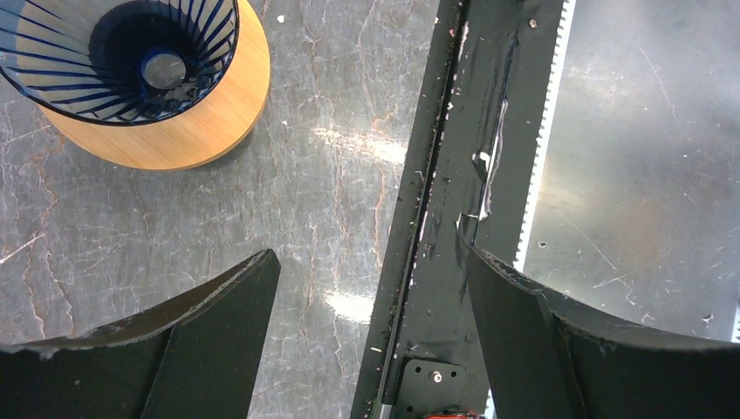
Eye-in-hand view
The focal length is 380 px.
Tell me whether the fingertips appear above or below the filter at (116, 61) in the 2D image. below
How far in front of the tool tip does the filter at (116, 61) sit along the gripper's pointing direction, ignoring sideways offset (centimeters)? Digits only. 10.8
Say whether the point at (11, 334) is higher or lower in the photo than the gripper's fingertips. lower
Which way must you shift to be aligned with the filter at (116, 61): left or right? left
